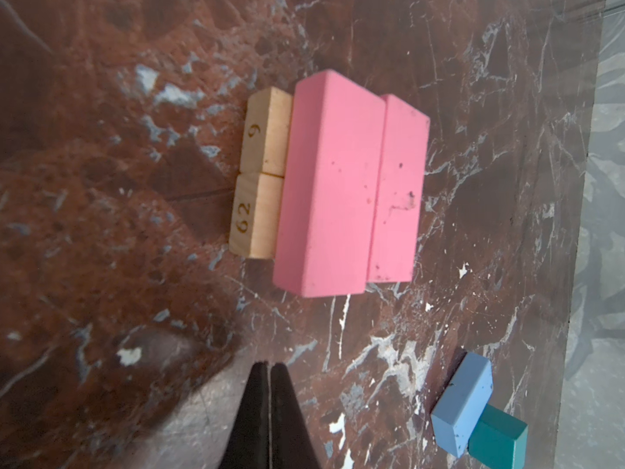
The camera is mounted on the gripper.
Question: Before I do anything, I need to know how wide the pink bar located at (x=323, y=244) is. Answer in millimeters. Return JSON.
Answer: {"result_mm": 31}

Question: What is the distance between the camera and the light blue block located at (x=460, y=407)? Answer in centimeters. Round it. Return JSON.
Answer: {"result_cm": 19}

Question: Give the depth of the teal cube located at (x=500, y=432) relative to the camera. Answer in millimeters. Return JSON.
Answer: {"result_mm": 221}

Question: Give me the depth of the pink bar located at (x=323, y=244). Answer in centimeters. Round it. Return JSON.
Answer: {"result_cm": 8}

